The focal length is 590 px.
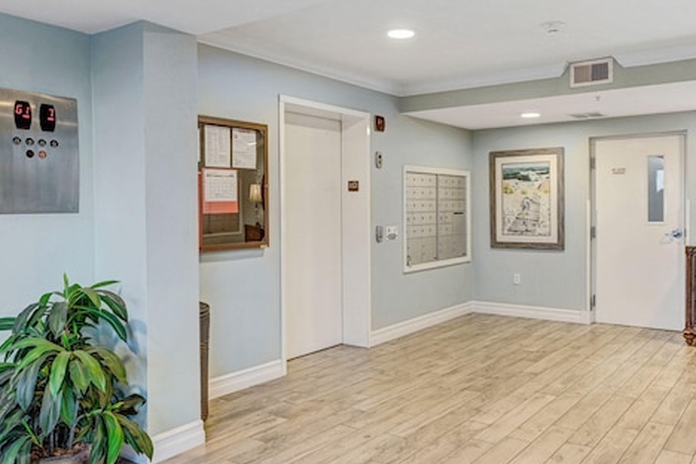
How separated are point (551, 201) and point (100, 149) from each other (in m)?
4.56

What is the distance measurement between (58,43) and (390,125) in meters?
2.94

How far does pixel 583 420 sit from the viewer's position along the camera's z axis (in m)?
3.35

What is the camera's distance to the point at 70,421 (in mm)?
2514

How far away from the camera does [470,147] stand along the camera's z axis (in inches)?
259

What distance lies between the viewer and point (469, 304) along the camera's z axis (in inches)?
261

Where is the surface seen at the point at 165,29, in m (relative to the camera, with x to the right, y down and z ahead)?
(-0.89, -1.00, 2.94)

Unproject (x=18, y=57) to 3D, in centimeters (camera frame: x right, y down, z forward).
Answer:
(-155, -83, 287)

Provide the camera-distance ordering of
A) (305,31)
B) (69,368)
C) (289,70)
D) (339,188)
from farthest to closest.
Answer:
1. (339,188)
2. (289,70)
3. (305,31)
4. (69,368)

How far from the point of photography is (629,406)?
354cm

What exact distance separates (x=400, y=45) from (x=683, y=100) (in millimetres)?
2509

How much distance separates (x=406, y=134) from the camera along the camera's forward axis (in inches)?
218

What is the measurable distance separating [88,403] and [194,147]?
1307 millimetres

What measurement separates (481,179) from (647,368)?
2883 mm

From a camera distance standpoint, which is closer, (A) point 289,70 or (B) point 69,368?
(B) point 69,368

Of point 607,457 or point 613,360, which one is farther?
point 613,360

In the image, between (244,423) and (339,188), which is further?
(339,188)

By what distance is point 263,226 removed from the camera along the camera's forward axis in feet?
13.5

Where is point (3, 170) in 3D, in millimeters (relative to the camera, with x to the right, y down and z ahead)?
(-1588, -288, 2829)

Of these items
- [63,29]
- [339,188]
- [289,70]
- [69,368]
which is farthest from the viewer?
[339,188]

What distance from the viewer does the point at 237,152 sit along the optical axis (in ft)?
12.8

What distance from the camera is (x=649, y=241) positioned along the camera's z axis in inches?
219

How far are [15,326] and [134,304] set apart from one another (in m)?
0.50
